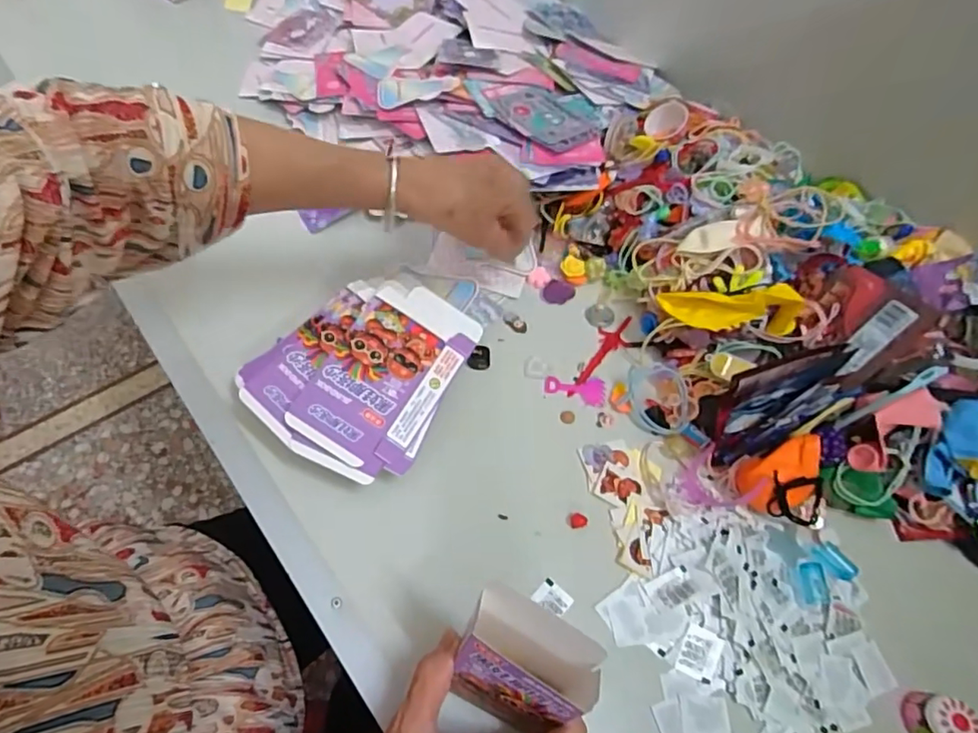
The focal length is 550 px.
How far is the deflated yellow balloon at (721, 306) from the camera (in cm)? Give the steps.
Opposite edges: (661, 311), (805, 300)
True span ≈ 11.1 cm
Span in the image = √((805 − 661)² + (311 − 300)²) = 144 px
Distance = focal length × true span ÷ span in the image = 550 × 11.1 ÷ 144 = 42.4 cm
